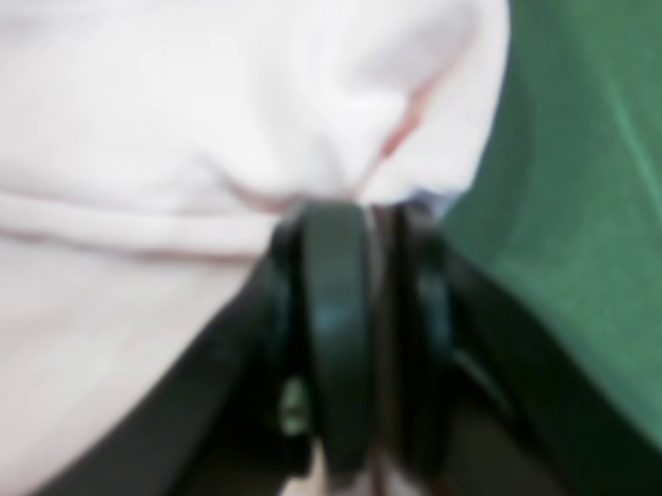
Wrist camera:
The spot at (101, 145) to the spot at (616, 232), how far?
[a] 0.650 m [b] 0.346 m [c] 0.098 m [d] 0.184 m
[c] 0.098 m
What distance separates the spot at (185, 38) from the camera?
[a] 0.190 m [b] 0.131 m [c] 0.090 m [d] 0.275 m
[b] 0.131 m
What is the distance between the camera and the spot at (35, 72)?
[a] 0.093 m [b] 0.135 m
[b] 0.135 m
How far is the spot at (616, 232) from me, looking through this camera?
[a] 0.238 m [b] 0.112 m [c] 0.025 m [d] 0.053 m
[b] 0.112 m
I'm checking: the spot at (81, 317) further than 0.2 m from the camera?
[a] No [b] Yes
[a] No
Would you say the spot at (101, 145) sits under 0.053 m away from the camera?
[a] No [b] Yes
[a] No
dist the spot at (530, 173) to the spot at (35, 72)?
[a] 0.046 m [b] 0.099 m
[b] 0.099 m
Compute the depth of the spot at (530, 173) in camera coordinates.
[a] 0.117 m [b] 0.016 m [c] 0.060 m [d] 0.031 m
[a] 0.117 m
